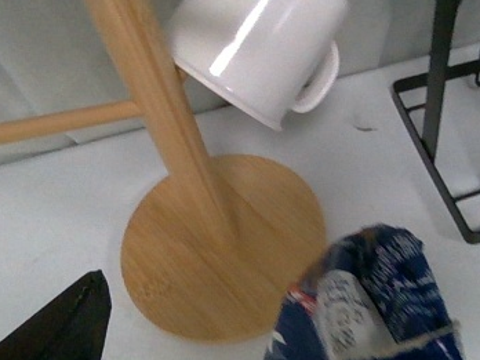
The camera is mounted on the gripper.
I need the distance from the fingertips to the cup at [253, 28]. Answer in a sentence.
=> The cup at [253, 28] lies roughly 14.5 cm from the fingertips.
